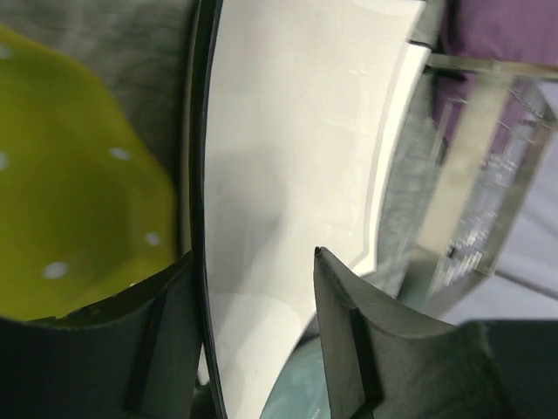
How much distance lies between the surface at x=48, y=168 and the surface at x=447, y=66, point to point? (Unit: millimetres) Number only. 315
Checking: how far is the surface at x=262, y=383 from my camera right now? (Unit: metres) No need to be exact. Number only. 0.25
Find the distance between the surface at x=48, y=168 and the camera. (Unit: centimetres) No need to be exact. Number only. 11
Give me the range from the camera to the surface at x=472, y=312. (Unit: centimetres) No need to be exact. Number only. 73
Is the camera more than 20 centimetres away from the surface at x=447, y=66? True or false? true
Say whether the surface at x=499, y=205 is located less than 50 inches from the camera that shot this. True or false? true
